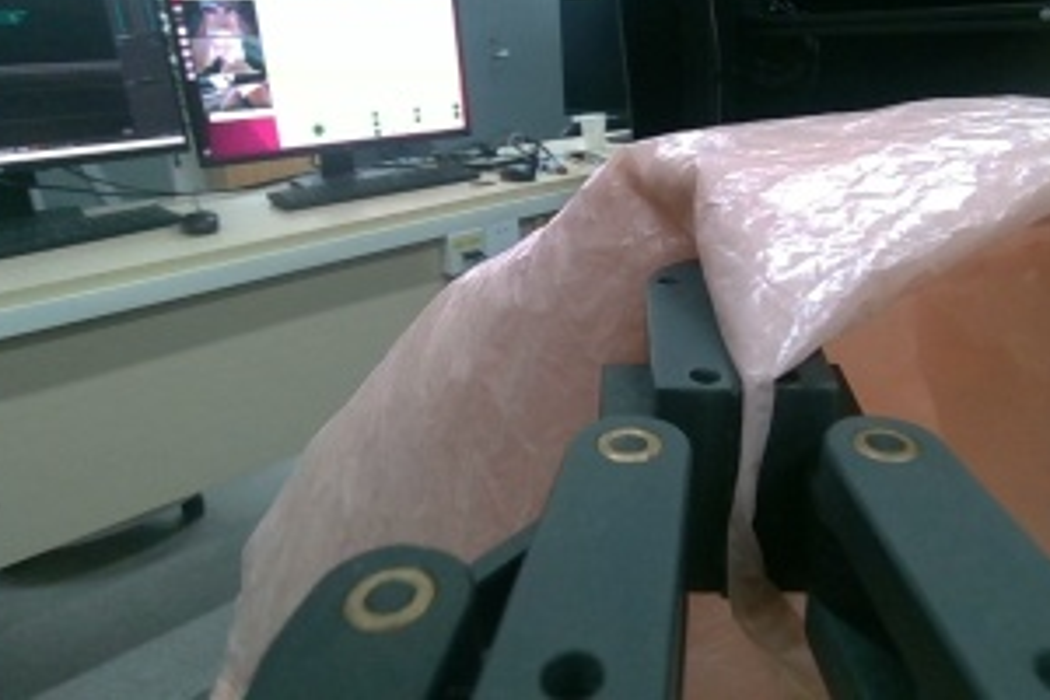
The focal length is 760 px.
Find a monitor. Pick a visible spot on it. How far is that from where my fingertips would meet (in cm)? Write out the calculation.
Where the fingertips would meet: at (707, 323), depth ≈ 11.2 cm
Monitor: at (320, 61), depth ≈ 160.3 cm
Ahead = object depth - fingertip depth = 160.3 - 11.2 = 149.1 cm
Right of the fingertips ≈ -67.7 cm
Down from the fingertips ≈ -46.8 cm
Distance = √(ahead² + right² + down²) = √(149.1² + (-67.7)² + (-46.8)²) = 170.3 cm
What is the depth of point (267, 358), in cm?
131.7
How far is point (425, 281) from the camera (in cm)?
149.1
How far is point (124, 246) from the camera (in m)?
1.25
